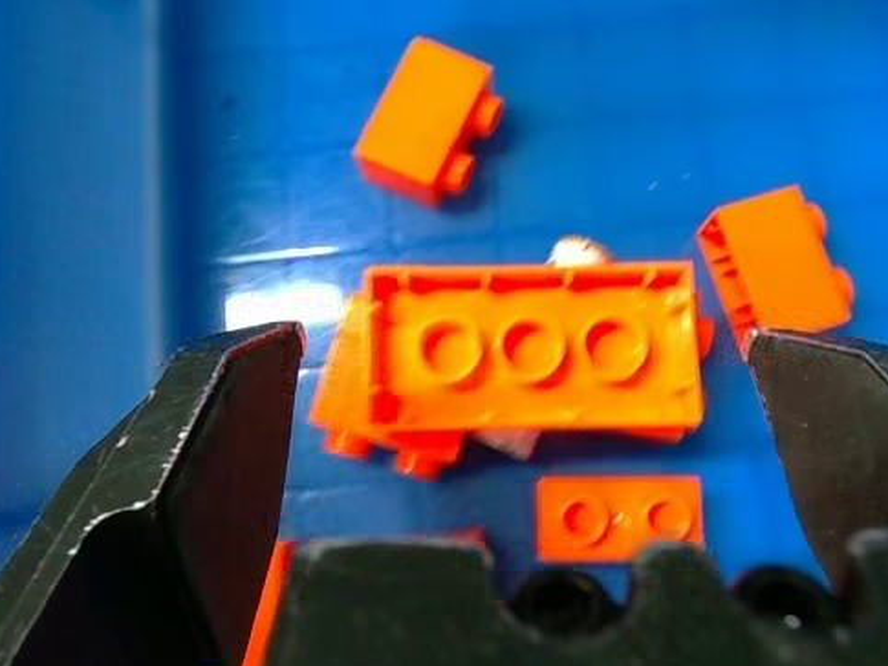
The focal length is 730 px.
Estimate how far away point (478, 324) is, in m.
0.13
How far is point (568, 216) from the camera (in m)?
0.16
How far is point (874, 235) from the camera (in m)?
0.16
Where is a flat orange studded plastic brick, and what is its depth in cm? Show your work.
Location: (531, 354)
Opposite edges: (370, 351), (695, 345)
Span in pixels = sqrt((695 - 370)**2 + (351 - 345)**2) = 325 px
True span ~ 5.9 cm
Depth = focal length * true span / span in pixels = 730 * 5.9 / 325 = 13.3 cm
